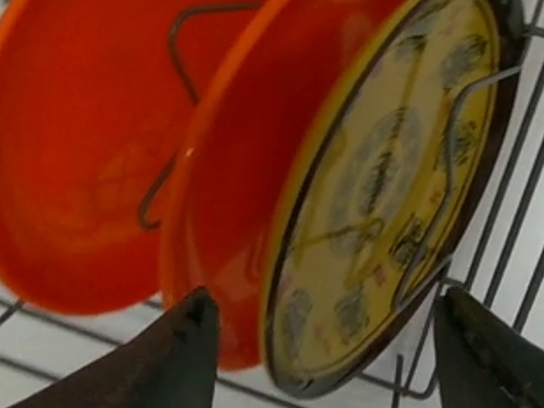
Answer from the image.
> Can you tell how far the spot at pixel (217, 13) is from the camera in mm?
about 231mm
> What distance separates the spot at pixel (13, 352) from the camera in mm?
about 408mm
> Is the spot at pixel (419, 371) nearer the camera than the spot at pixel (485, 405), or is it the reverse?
the spot at pixel (485, 405)
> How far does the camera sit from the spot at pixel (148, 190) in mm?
about 238mm
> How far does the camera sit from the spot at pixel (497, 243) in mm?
about 295mm
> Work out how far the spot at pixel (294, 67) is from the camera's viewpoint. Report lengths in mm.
about 182mm
